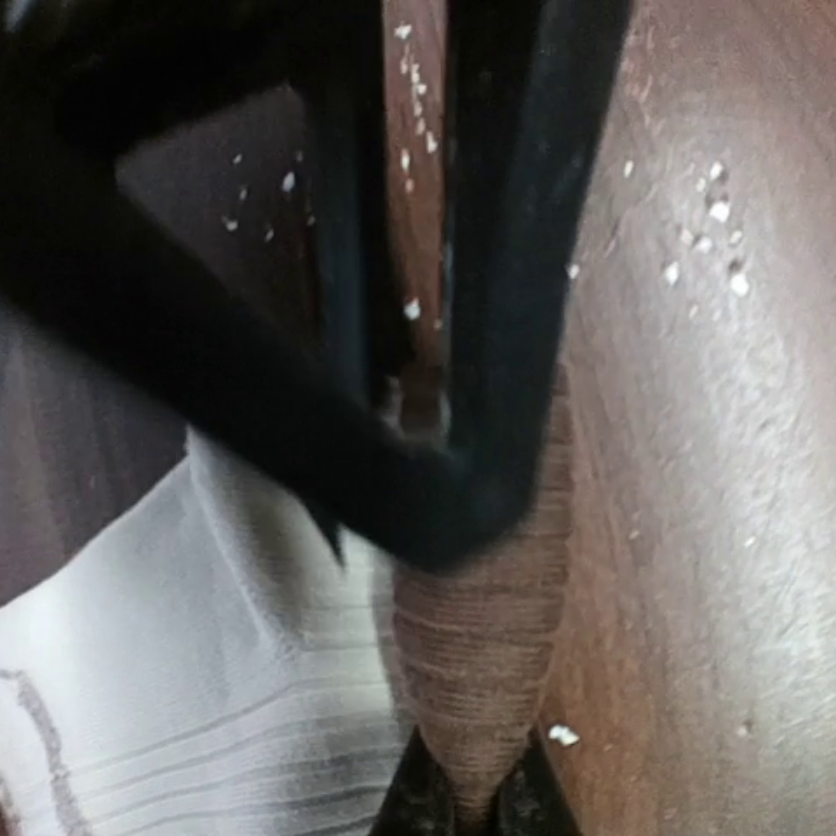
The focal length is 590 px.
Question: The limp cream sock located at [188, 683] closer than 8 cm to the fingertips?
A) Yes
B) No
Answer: A

